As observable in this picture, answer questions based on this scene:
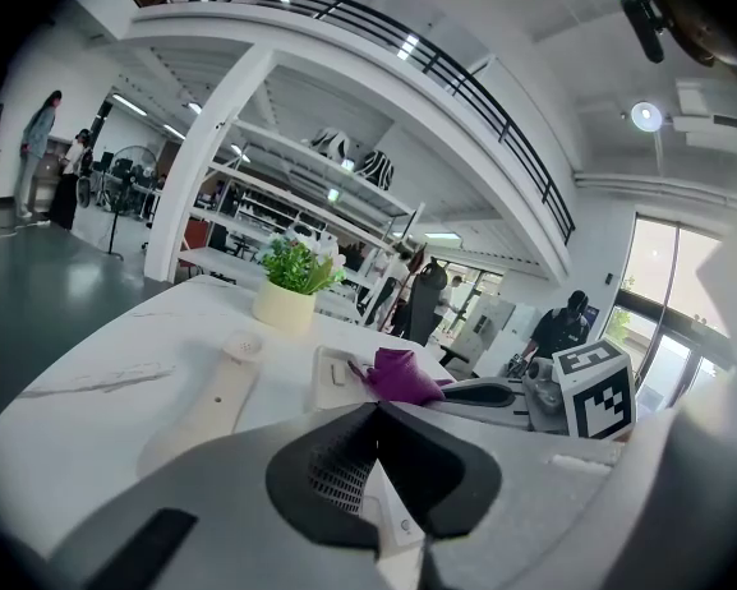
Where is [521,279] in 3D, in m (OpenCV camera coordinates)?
(3.162, -0.362, 3.347)

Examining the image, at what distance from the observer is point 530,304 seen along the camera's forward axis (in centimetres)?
304.8

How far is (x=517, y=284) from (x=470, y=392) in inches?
172.31

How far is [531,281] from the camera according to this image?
314.8 centimetres

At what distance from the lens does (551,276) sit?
2.61 metres

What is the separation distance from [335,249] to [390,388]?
282 mm

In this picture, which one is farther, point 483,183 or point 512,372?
point 512,372

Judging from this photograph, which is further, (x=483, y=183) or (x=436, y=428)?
(x=483, y=183)

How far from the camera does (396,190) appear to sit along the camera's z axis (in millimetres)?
3609

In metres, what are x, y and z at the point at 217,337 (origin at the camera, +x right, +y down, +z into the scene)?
(-0.224, 0.061, 0.242)

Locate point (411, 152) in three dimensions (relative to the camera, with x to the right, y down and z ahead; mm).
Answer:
(561, -1906, 2220)

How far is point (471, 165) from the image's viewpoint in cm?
163.3

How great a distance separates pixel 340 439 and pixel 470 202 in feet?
11.17

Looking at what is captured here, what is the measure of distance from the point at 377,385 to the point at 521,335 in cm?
374.0

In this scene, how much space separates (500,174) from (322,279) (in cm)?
246.4

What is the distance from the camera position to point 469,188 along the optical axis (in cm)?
234.6

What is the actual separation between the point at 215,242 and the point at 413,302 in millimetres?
2701

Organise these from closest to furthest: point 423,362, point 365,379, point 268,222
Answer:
point 365,379
point 423,362
point 268,222

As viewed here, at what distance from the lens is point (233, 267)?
1689 mm

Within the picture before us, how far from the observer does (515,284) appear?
3430 millimetres

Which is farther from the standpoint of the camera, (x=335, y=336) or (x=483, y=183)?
(x=483, y=183)

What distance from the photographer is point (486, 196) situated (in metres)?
1.95

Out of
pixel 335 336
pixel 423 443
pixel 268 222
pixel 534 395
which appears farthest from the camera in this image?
pixel 268 222
